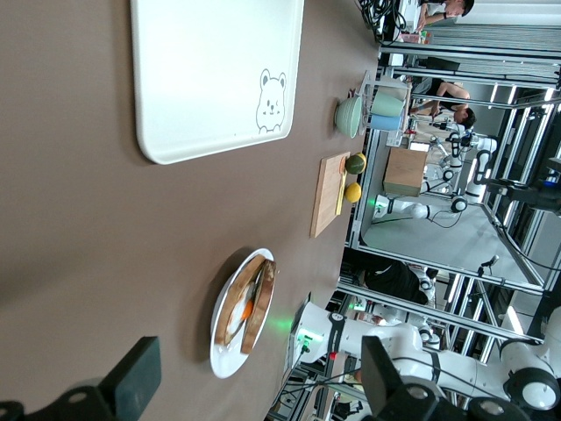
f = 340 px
Q1. What distance separates the plate at (225, 367) from the camera? Give it in centimetres. Tell me briefly.
A1. Roughly 57cm.

Q2. Depth to the spot at pixel (344, 77), please. Give it in centimetres. Tell me briefly.
A2. I'd say 100cm.

Q3. closest to cam between the spot at pixel (254, 136) and the spot at pixel (82, 274)? Tell me briefly.
A3. The spot at pixel (82, 274), by the look of it.

Q4. Is the spot at pixel (136, 177) set back farther from the camera than the spot at pixel (390, 28)?
A4. nope

Q5. Report the point-to-point distance between the spot at pixel (136, 177) and the plate at (225, 367). Give it in centimetres. Tell me briefly.
A5. Approximately 38cm.

Q6. Tell me the distance from the viewpoint to the spot at pixel (157, 334). Give it in centimetres. Tell me briefly.
A6. Around 42cm.

Q7. Depth reading at the spot at pixel (226, 340)? Give it in centimetres. Tell me briefly.
A7. About 55cm from the camera.

